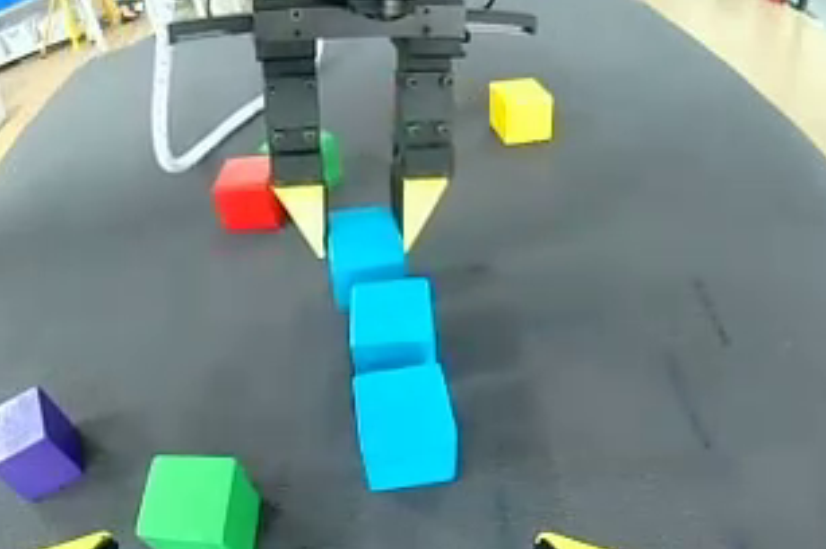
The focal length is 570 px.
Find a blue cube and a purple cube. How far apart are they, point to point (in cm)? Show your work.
Blue cube: at (410, 437), depth ≈ 17.2 cm
Purple cube: at (33, 437), depth ≈ 19.1 cm
Gap in the image plane ≈ 13.8 cm
Depth gap = 19.1 − 17.2 = 1.9 cm
Straight-line distance = √(gap in the image plane² + depth gap²) = √(13.8² + 1.9²) = 13.9 cm
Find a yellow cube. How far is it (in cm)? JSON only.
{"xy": [523, 108], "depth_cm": 30.1}
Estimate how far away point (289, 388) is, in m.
0.228
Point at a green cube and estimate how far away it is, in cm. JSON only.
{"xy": [200, 512], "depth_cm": 16.4}
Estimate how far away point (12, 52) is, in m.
3.434
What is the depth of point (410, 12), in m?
0.172
